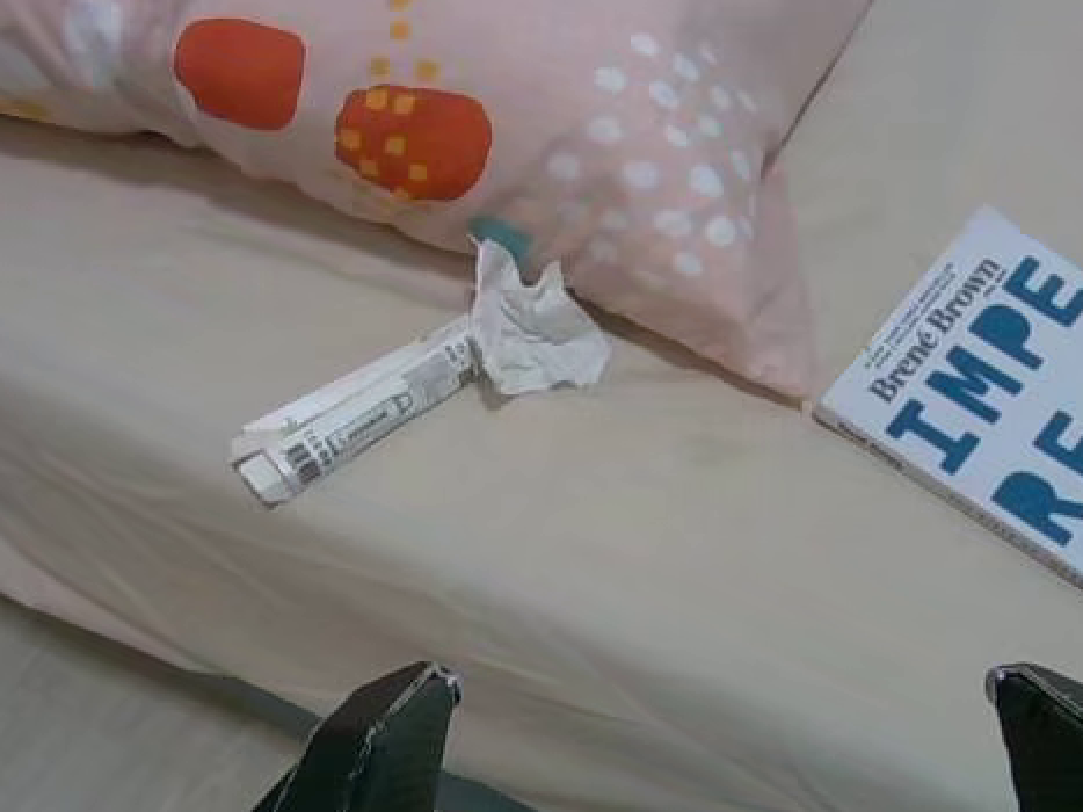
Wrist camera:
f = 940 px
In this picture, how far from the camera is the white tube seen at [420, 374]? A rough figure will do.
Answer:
Approximately 456 millimetres
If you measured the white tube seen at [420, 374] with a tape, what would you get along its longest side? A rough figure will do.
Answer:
Approximately 125 millimetres
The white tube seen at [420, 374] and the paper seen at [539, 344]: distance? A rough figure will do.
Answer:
Approximately 61 millimetres
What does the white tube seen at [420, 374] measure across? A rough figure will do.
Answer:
Approximately 34 millimetres
